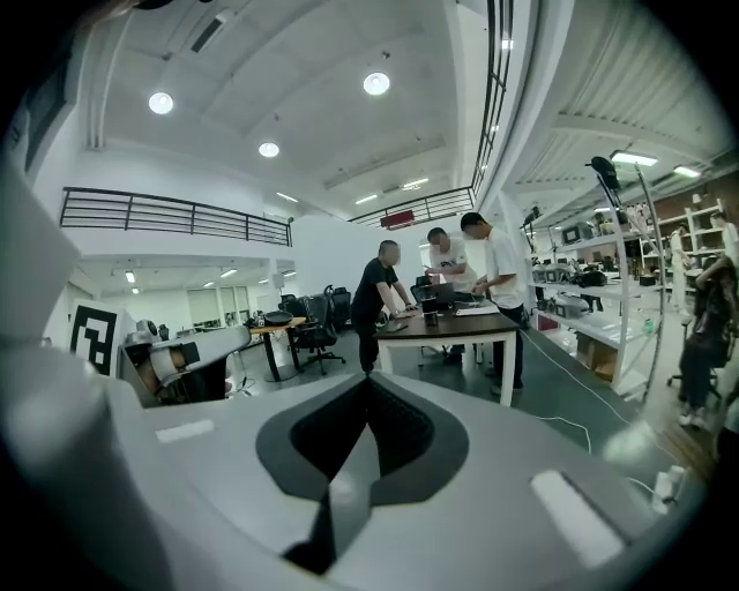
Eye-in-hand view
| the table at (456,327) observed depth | 90 centimeters |
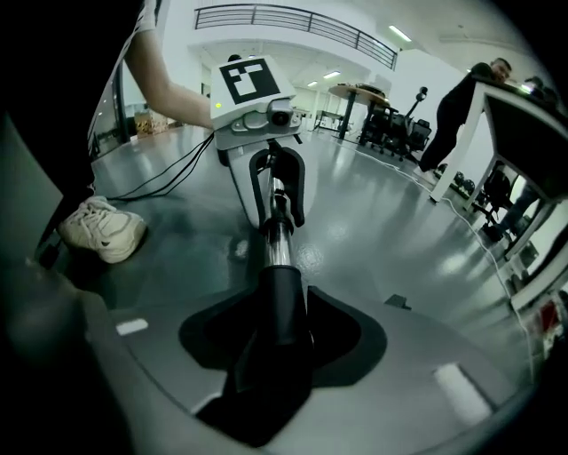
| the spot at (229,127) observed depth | 14 centimeters |
